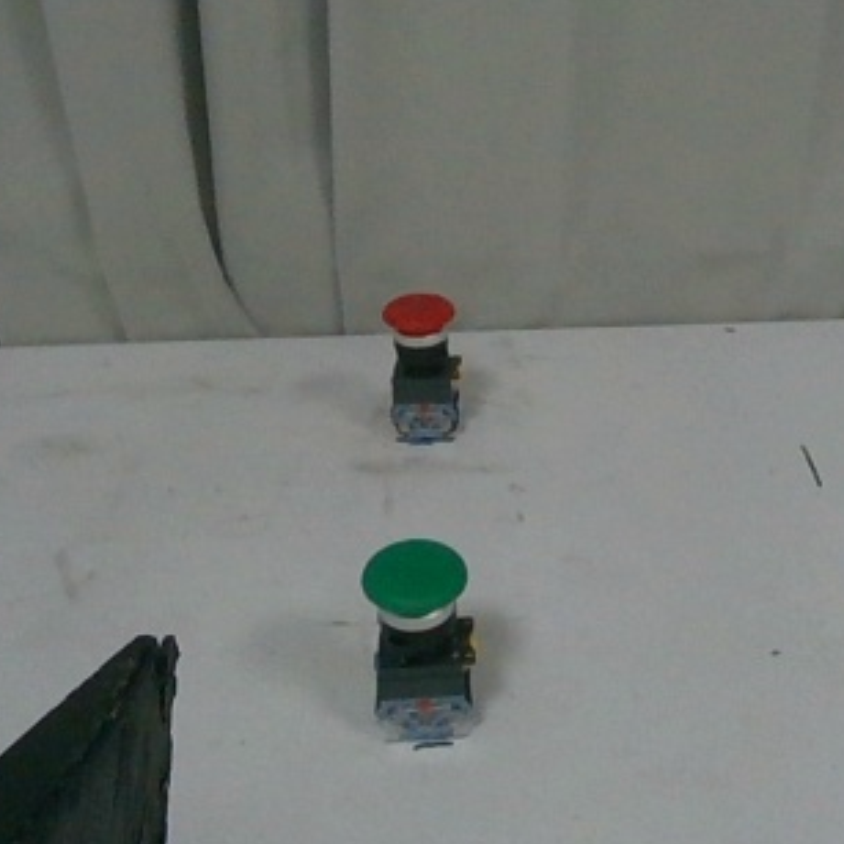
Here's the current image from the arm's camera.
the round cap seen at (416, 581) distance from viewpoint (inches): 15.4
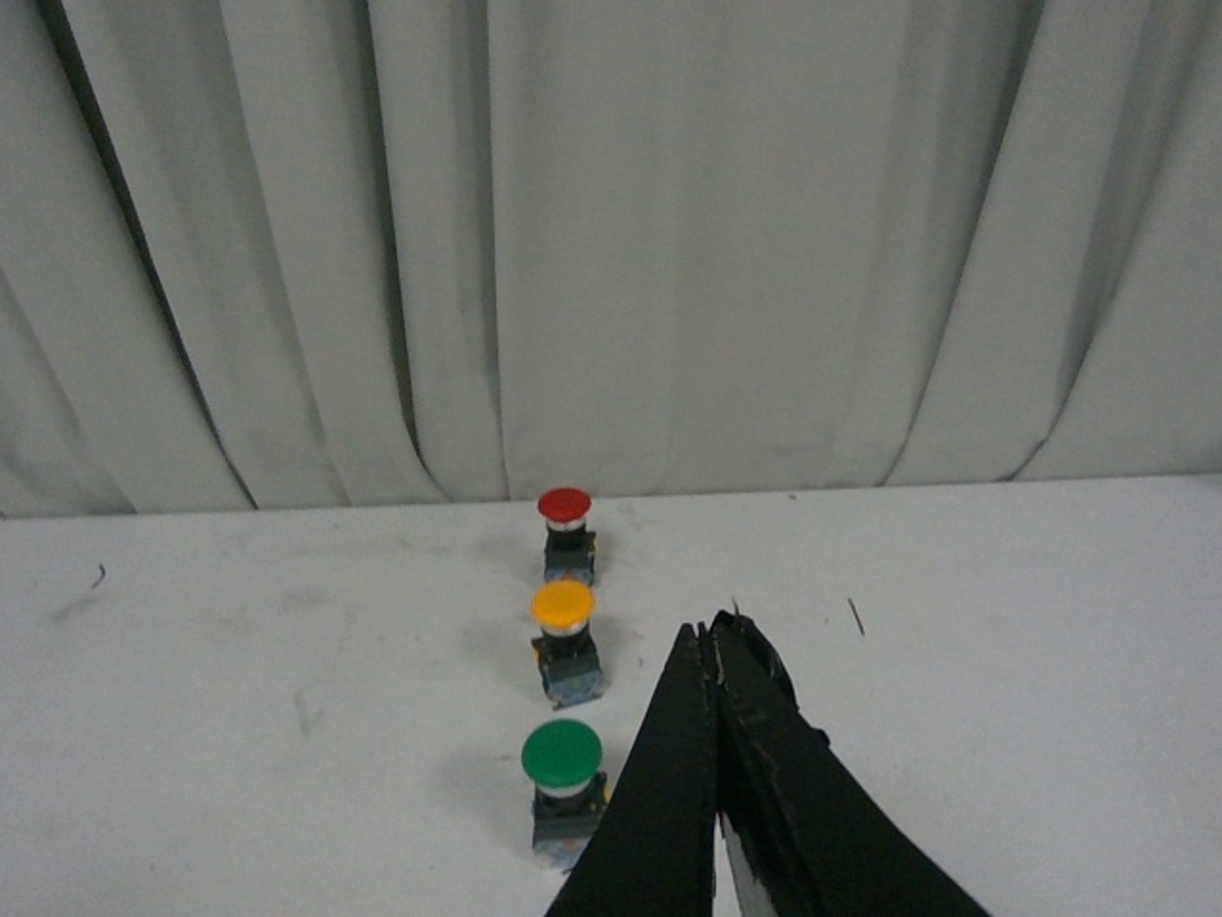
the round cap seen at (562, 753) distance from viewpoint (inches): 14.0
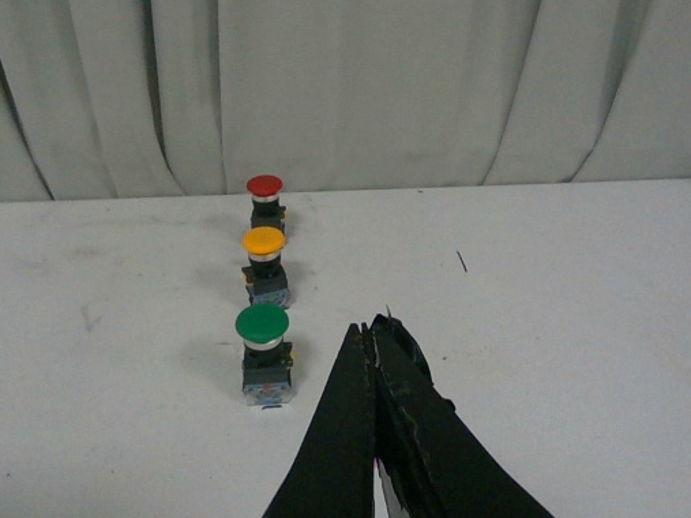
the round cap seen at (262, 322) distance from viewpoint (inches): 15.2
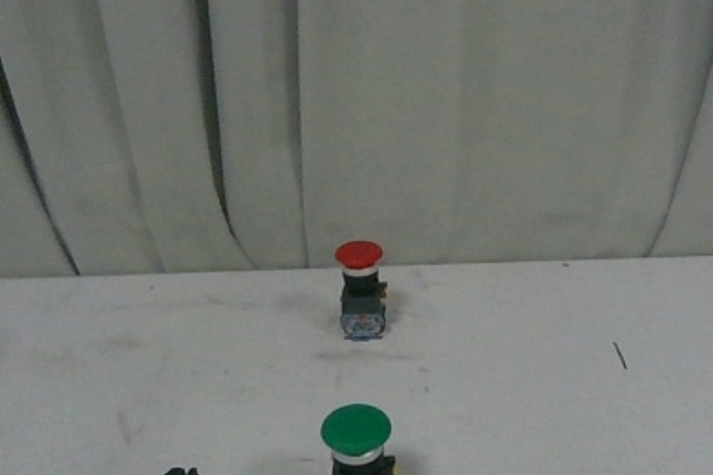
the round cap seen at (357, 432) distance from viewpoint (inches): 15.4
